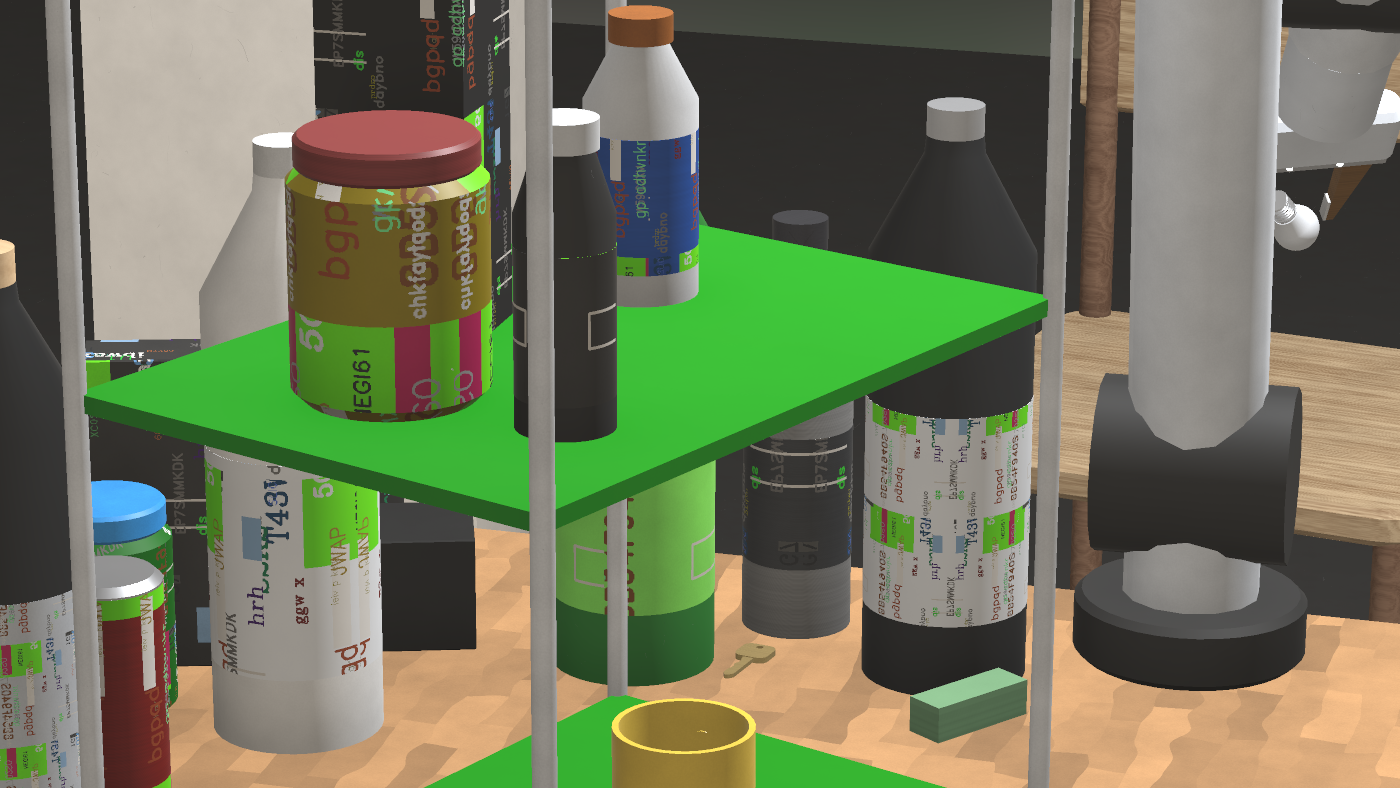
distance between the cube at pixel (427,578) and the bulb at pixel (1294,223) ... 0.76 m
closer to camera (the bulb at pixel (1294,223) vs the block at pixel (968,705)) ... the block
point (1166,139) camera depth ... 2.08 m
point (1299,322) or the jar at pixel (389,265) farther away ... point (1299,322)
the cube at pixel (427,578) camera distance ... 2.21 m
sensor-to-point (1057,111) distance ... 1.89 m
